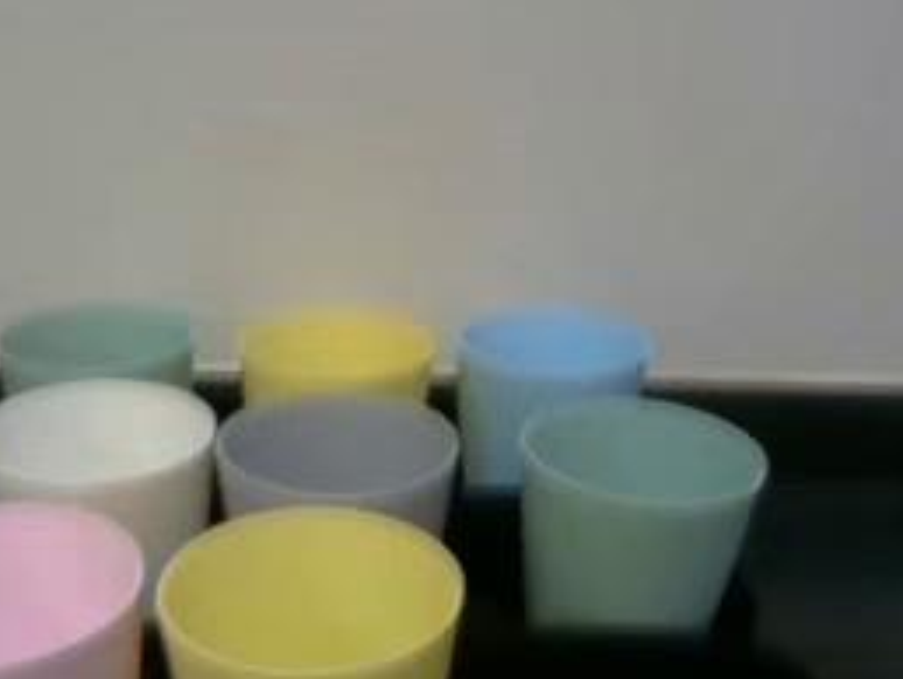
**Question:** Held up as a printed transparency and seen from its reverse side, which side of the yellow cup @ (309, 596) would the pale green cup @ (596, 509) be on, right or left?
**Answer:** Left.

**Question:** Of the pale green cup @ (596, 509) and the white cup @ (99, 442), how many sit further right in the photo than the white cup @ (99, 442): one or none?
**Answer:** One.

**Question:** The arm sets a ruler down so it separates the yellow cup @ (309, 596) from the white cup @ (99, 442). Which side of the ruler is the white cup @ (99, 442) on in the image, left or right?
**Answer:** Left.

